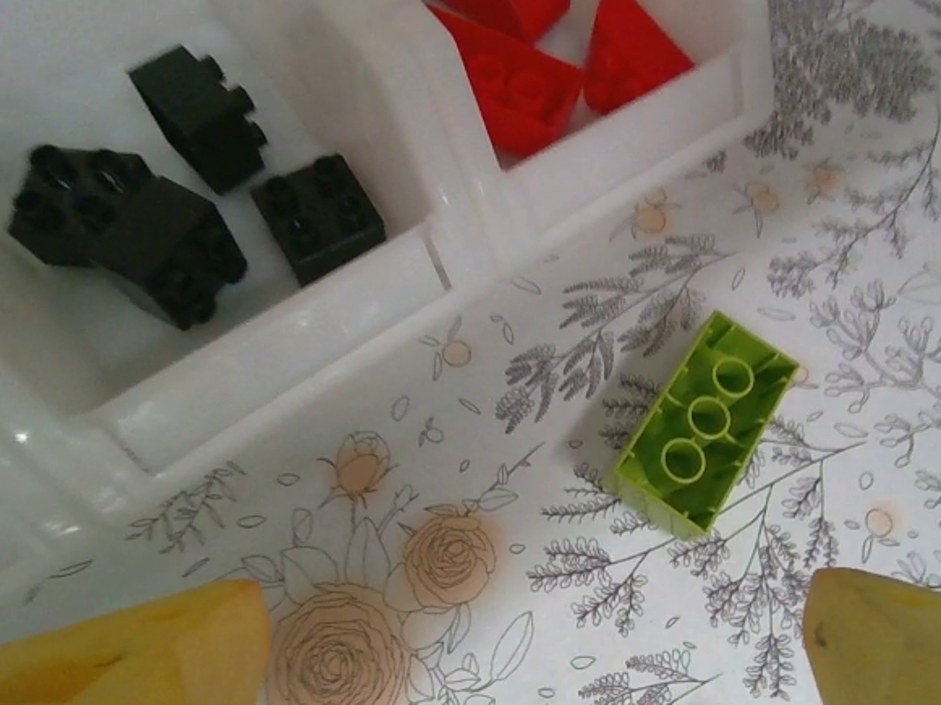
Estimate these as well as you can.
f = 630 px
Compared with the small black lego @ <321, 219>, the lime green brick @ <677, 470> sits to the right in the photo.
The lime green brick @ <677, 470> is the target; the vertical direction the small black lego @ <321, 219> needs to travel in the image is down.
